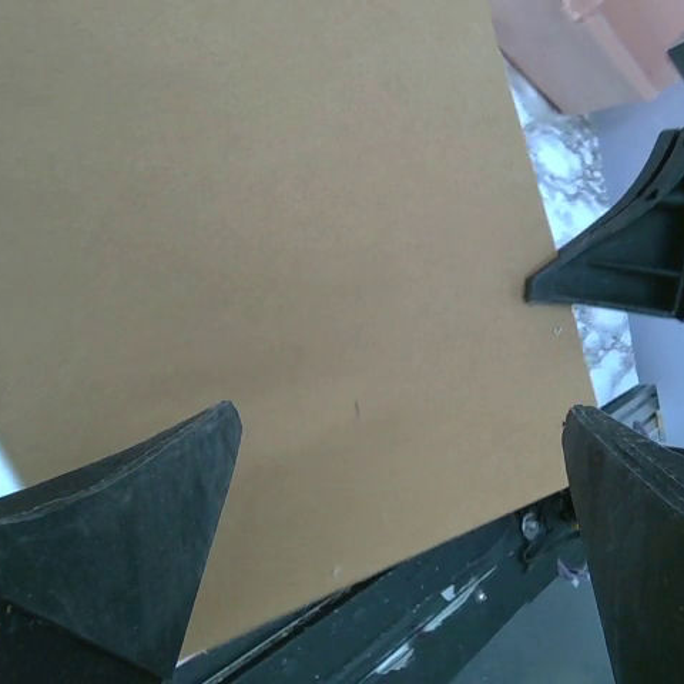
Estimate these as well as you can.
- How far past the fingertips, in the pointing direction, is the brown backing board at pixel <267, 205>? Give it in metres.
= 0.129
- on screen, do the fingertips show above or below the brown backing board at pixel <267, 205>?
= Below
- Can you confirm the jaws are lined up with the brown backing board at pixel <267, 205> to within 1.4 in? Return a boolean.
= False
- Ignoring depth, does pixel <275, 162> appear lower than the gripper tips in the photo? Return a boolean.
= False
